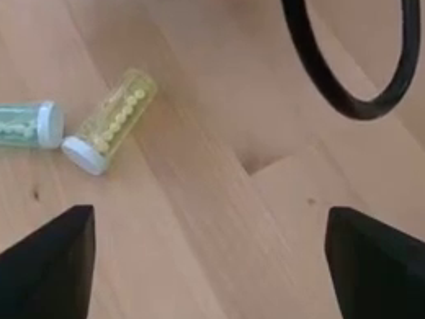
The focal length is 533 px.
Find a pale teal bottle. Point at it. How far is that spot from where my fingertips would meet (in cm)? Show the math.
Where the fingertips would meet: at (222, 227), depth ≈ 10.9 cm
Pale teal bottle: at (2, 123), depth ≈ 29.9 cm
Forward = object depth - fingertip depth = 29.9 - 10.9 = 19.0 cm
Right of the fingertips ≈ -10.6 cm
Down from the fingertips ≈ -2.6 cm
Total distance = √(forward² + right² + down²) = √(19.0² + (-10.6)² + (-2.6)²) = 21.9 cm
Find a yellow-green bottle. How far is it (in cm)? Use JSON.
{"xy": [115, 115], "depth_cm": 30.4}
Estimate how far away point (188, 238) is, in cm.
28.7
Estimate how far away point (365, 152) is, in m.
0.301
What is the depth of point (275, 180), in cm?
29.7
